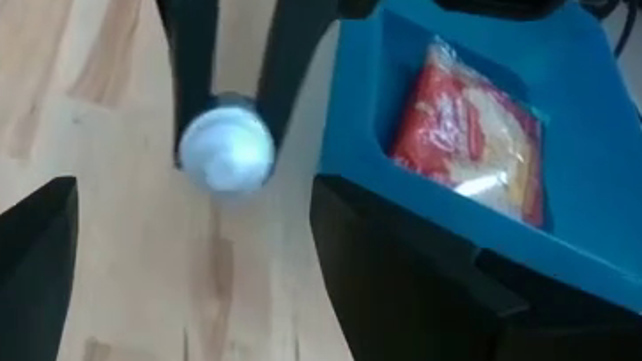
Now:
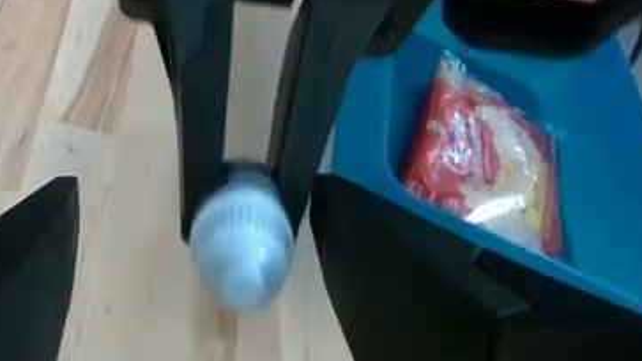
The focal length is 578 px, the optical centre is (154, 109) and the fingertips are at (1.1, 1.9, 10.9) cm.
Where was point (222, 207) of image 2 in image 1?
[210, 118]
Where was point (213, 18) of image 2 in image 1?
out of view
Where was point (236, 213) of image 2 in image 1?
[222, 120]
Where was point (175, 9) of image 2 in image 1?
out of view
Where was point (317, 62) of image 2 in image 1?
[296, 14]
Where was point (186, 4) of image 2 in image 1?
out of view
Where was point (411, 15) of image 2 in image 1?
out of view
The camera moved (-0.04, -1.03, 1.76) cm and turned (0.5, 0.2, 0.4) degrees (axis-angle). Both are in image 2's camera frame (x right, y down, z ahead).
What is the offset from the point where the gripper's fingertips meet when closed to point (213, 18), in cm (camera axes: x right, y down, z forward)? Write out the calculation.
In image 1: out of view, so can't triangulate
Depth by eye ≈ 12.3 cm
Right of the camera = (x - centre x) · depth / focal length = (213 - 154) · 12.3 / 578 = 1.3 cm
Down from the camera = (y - centre y) · depth / focal length = (18 - 109) · 12.3 / 578 = -1.9 cm
From the fingertips = (right, down, depth) - fingertips = (1.3, -1.9, 12.3) - (1.1, 1.9, 10.9) = (0.2, -3.8, 1.4) cm
Is that point where the fingertips would close? no
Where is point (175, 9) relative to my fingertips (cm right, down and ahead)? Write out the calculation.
In image 1: out of view, so can't triangulate
Depth by eye ≈ 12.3 cm
Right of the camera = (x - centre x) · depth / focal length = (175 - 154) · 12.3 / 578 = 0.4 cm
Down from the camera = (y - centre y) · depth / focal length = (9 - 109) · 12.3 / 578 = -2.1 cm
From the fingertips = (right, down, depth) - fingertips = (0.4, -2.1, 12.3) - (1.1, 1.9, 10.9) = (-0.7, -4.0, 1.4) cm
Is that point where the fingertips would close? no
